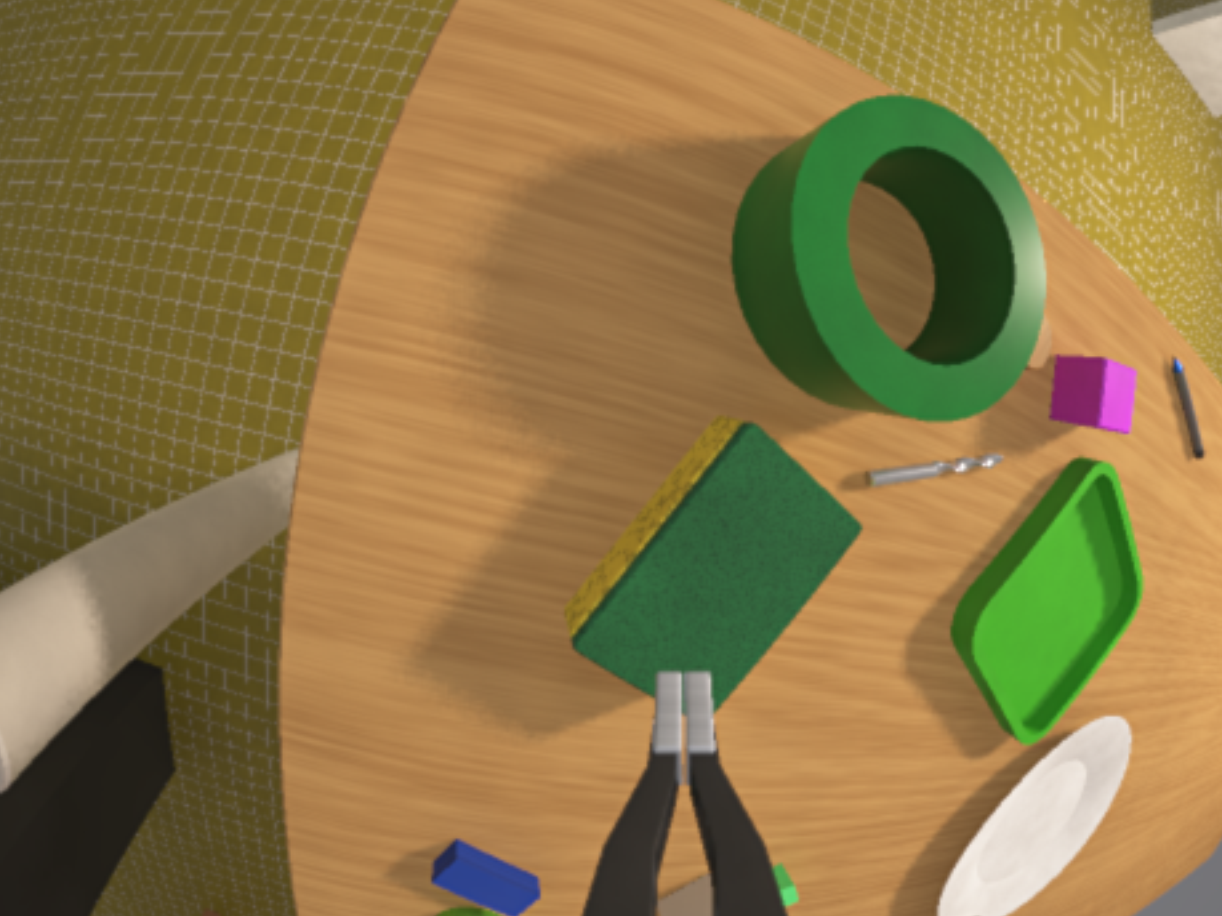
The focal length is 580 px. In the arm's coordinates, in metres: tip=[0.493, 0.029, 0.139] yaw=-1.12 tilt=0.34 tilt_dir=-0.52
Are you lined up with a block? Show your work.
Block: pixel (485, 880)
Where the gripper would land: (641, 618)
Gap right in the image ≈ -0.073 m
Gap up in the image ≈ -0.132 m
Image right, in the arm's axes = (cos(yaw), sin(yaw)) = (cos(-1.12), sin(-1.12)) = (0.436, -0.900)
Image up, in the arm's axes = (-sin(yaw), cos(yaw)) = (0.900, 0.436)
Move = gap right · image right + gap up · image up = -0.073 · (0.436, -0.900) + (-0.132) · (0.900, 0.436) = (-0.151, 0.008) m
New position = tip + move = (0.493, 0.029) + (-0.151, 0.008) = (0.342, 0.037) m
Length of the move = √((-0.151)² + 0.008²) = 0.151 m
Lined up (within 0.02 m)? 0.151 ≥ 0.02, so no
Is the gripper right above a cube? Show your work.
Cube: pixel (1092, 392)
Where the gripper would land: (641, 618)
Gap right in the image ≈ 0.223 m
Gap up in the image ≈ 0.073 m
Image right, in the arm's axes = (cos(yaw), sin(yaw)) = (cos(-1.12), sin(-1.12)) = (0.436, -0.900)
Image up, in the arm's axes = (-sin(yaw), cos(yaw)) = (0.900, 0.436)
Move = gap right · image right + gap up · image up = 0.223 · (0.436, -0.900) + 0.073 · (0.900, 0.436) = (0.163, -0.169) m
New position = tip + move = (0.493, 0.029) + (0.163, -0.169) = (0.656, -0.140) m
Length of the move = √(0.163² + (-0.169)²) = 0.235 m
Lined up (within 0.02 m)? 0.235 ≥ 0.02, so no
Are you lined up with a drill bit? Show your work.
Drill bit: pixel (927, 469)
Where the gripper would land: (641, 618)
Gap right in the image ≈ 0.131 m
Gap up in the image ≈ 0.036 m
Image right, in the arm's axes = (cos(yaw), sin(yaw)) = (cos(-1.12), sin(-1.12)) = (0.436, -0.900)
Image up, in the arm's axes = (-sin(yaw), cos(yaw)) = (0.900, 0.436)
Move = gap right · image right + gap up · image up = 0.131 · (0.436, -0.900) + 0.036 · (0.900, 0.436) = (0.090, -0.102) m
New position = tip + move = (0.493, 0.029) + (0.090, -0.102) = (0.583, -0.073) m
Length of the move = √(0.090² + (-0.102)²) = 0.136 m
Lined up (within 0.02 m)? 0.136 ≥ 0.02, so no
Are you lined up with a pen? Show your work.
Pen: pixel (1186, 408)
Where the gripper would land: (641, 618)
Gap right in the image ≈ 0.393 m
Gap up in the image ≈ 0.068 m
Image right, in the arm's axes = (cos(yaw), sin(yaw)) = (cos(-1.12), sin(-1.12)) = (0.436, -0.900)
Image up, in the arm's axes = (-sin(yaw), cos(yaw)) = (0.900, 0.436)
Move = gap right · image right + gap up · image up = 0.393 · (0.436, -0.900) + 0.068 · (0.900, 0.436) = (0.233, -0.324) m
New position = tip + move = (0.493, 0.029) + (0.233, -0.324) = (0.726, -0.295) m
Length of the move = √(0.233² + (-0.324)²) = 0.399 m
Lined up (within 0.02 m)? 0.399 ≥ 0.02, so no
